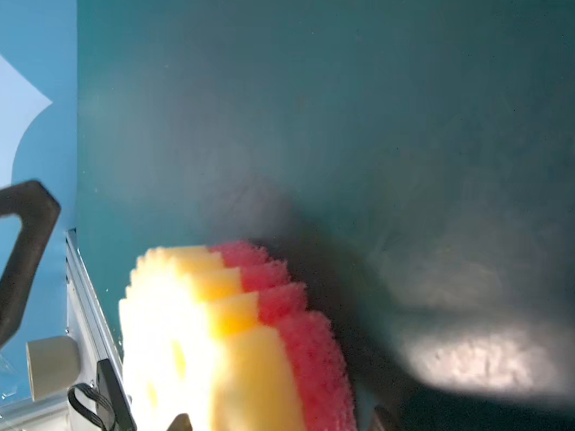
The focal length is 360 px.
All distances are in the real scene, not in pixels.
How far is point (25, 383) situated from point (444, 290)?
2.299 feet

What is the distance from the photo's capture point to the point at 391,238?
0.317 ft

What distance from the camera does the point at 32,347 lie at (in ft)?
1.50

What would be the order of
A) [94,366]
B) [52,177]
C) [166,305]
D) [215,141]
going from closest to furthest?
1. [166,305]
2. [215,141]
3. [94,366]
4. [52,177]

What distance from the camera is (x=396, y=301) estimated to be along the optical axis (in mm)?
97

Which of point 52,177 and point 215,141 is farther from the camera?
point 52,177

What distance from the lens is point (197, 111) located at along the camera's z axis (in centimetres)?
17.2

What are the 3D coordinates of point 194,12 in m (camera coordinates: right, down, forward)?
(-0.043, -0.088, 0.168)

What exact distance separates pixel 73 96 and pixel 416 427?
0.47 metres

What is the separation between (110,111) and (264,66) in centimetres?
20.3

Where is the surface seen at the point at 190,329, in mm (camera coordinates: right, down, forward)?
(-27, 30, 100)

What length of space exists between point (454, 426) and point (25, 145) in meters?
0.50

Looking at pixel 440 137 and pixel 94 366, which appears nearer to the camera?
pixel 440 137

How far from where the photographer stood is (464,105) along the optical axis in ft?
0.26

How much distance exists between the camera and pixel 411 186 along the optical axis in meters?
0.09

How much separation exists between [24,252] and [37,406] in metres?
0.56

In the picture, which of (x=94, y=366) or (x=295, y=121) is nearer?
(x=295, y=121)

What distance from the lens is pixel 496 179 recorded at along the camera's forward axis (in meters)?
0.08

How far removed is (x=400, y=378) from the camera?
3.84 inches

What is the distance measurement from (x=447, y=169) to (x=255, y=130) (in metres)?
0.08

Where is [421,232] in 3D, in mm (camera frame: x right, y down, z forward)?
(32, 4, 90)

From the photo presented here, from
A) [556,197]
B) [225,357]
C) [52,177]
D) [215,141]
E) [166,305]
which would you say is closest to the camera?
[556,197]

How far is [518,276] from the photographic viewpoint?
0.245 ft
